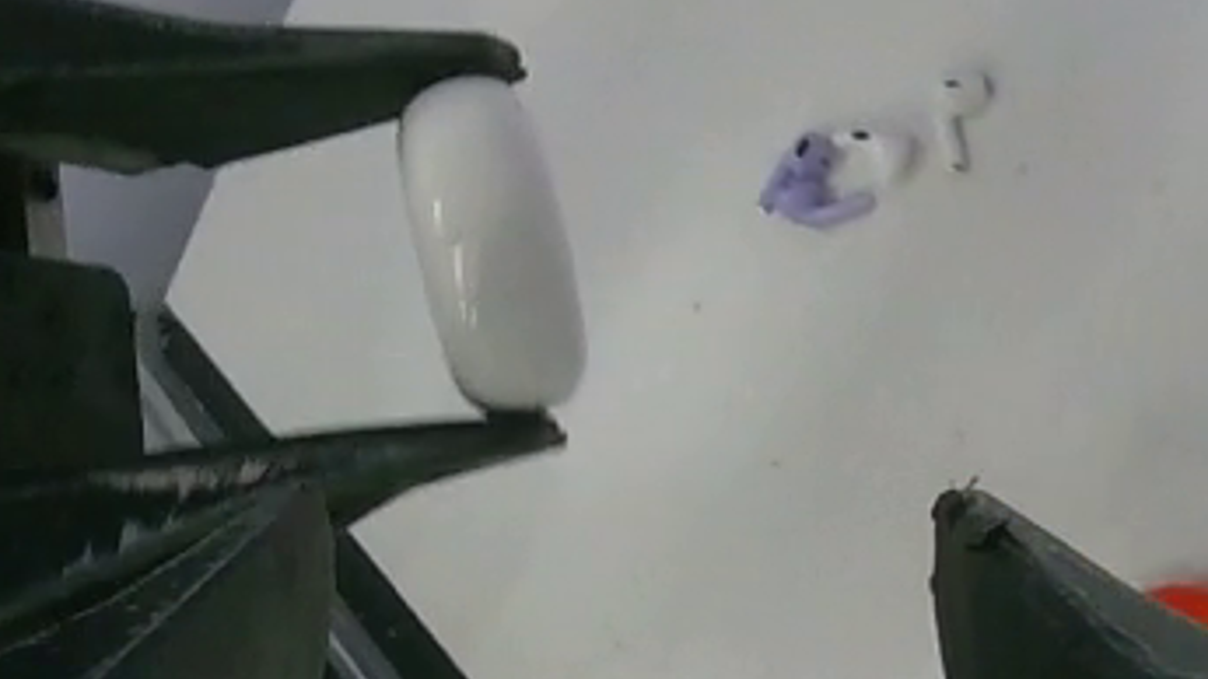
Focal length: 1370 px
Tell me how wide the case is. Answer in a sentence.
A gripper closing on the case needs an opening of about 2.0 centimetres.
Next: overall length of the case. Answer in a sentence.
Judging from the image, the case is about 4.5 centimetres long.
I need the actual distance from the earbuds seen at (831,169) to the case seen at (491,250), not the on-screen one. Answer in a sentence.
The direct distance between the earbuds and the case works out to 29.3 centimetres.
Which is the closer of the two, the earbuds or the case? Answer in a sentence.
Between the earbuds and the case, the lens is nearest to the case.
